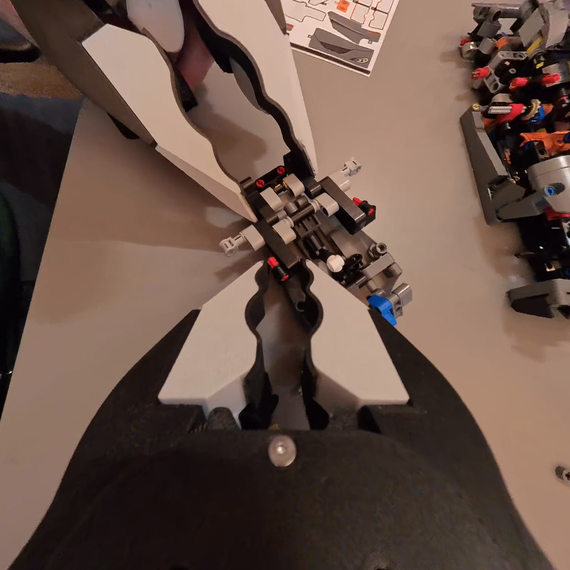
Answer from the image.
Q: Looking at this photo, what's the depth of the surface at (103, 216)?
A. 166 mm
B. 81 mm
A: A
Q: Kindly provide the distance between the surface at (51, 66) and the surface at (33, 508).
A. 1587 mm
B. 723 mm
C. 330 mm
D. 3484 mm
A: A
Q: The surface at (308, 400) further away than the surface at (245, 14)?
A. No
B. Yes
A: B
Q: camera-to-surface at (82, 206) minus camera-to-surface at (33, 508)?
A. 124 mm
B. 39 mm
C. 222 mm
D. 70 mm
A: B
Q: how far between the surface at (245, 14) and the surface at (103, 216)
A. 144 mm
B. 252 mm
C. 47 mm
D. 82 mm
A: A
Q: Range to the surface at (63, 292)?
A. 258 mm
B. 153 mm
A: B
Q: What distance is the surface at (51, 66) from the camera at?
A. 532 mm
B. 284 mm
C. 1867 mm
D. 996 mm
A: D
